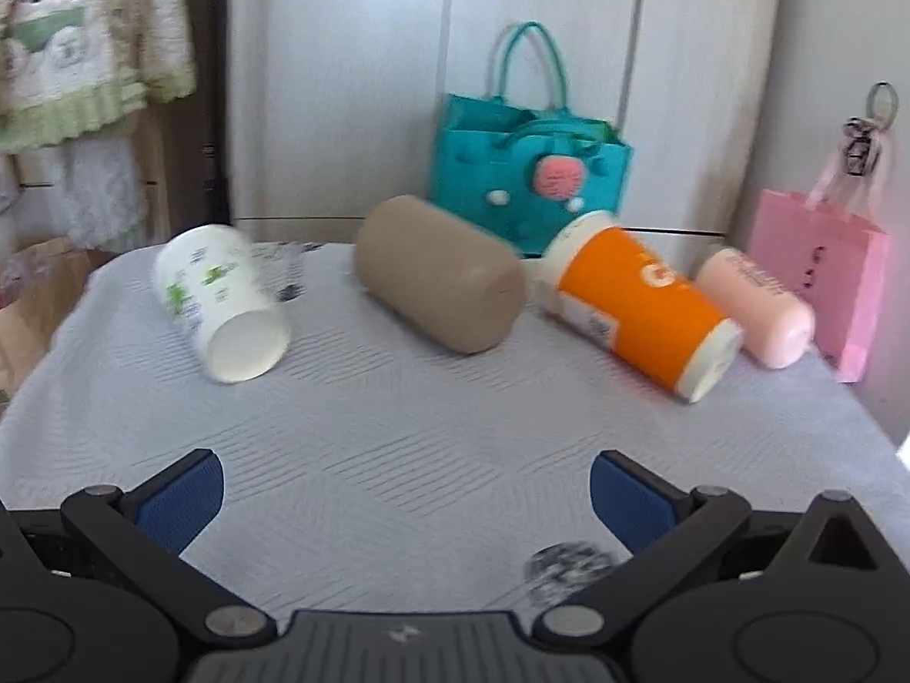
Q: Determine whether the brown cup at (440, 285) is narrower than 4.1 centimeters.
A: no
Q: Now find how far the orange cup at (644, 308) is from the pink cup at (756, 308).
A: They're about 12.4 centimeters apart.
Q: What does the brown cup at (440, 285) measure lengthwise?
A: Roughly 12.1 centimeters.
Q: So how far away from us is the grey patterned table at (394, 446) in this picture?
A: Around 29.8 centimeters.
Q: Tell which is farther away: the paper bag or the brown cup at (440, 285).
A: I think the paper bag.
